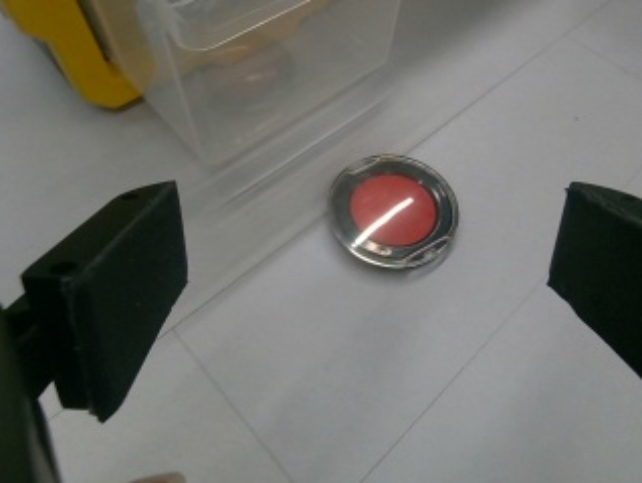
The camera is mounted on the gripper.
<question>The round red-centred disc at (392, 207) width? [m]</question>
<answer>0.040</answer>
